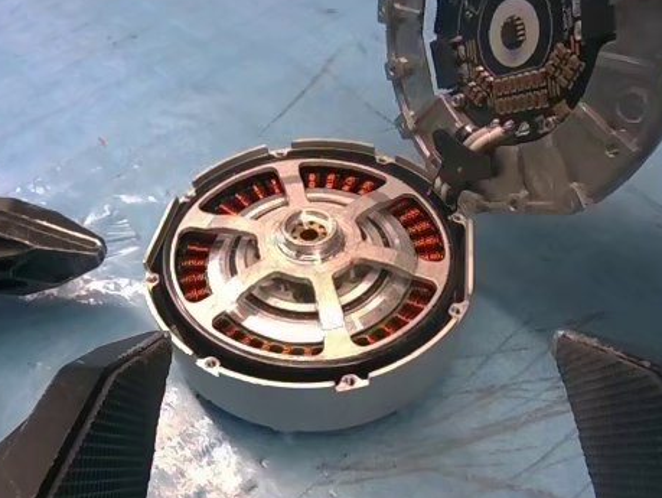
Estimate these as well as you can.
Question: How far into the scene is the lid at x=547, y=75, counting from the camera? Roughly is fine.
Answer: 151 millimetres

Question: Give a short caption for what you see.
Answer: Opened motor with exposed windings

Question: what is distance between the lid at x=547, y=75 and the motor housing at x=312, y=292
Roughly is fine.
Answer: 83 millimetres

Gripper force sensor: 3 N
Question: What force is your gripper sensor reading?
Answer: My gripper force sensor reads 3 N.

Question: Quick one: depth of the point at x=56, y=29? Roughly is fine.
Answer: 338 millimetres

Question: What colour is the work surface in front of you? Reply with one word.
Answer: Blue

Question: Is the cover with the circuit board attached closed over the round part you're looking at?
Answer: No, it's open to one side.

